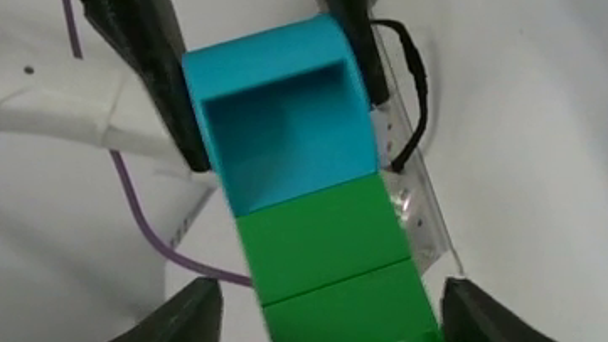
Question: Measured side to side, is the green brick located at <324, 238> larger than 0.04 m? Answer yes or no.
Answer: No.

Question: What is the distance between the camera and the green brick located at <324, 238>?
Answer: 12.6 cm.

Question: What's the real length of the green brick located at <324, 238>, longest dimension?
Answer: 2.9 cm.

